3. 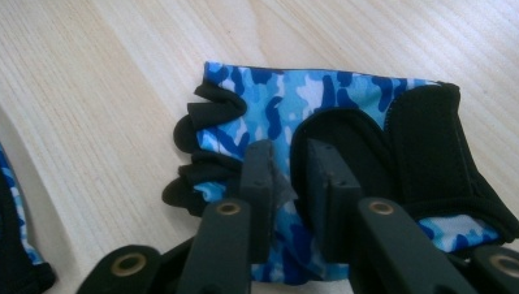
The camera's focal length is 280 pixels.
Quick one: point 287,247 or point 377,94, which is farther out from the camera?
point 377,94
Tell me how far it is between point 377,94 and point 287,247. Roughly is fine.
7 centimeters
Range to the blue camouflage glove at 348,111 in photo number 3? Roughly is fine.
11 centimeters
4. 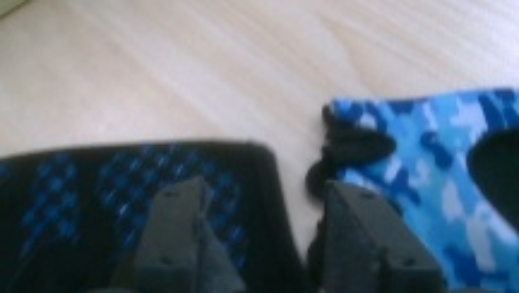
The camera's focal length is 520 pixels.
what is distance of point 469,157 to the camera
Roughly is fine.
17 centimeters
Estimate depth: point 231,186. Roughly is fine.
16 centimeters
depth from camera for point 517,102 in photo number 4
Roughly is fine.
18 centimeters
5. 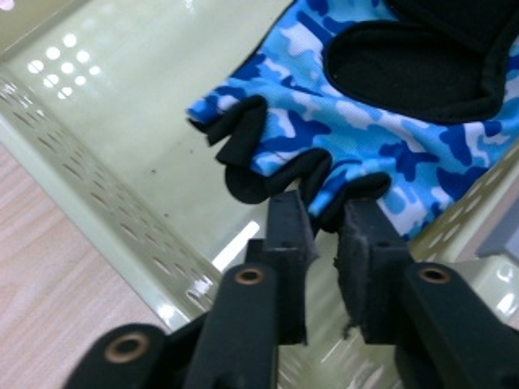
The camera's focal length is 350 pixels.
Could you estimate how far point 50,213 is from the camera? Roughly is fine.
20 centimeters
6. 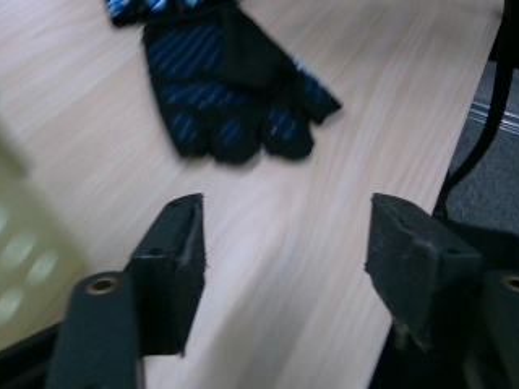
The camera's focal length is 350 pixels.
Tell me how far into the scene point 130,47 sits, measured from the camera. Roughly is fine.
22 centimeters
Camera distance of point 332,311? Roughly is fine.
13 centimeters
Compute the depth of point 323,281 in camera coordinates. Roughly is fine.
14 centimeters
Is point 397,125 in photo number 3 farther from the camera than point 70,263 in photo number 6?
no
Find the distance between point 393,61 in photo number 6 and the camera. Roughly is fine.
22 centimeters
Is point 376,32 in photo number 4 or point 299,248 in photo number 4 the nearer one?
point 299,248 in photo number 4
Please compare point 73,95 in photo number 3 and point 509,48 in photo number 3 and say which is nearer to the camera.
point 73,95 in photo number 3
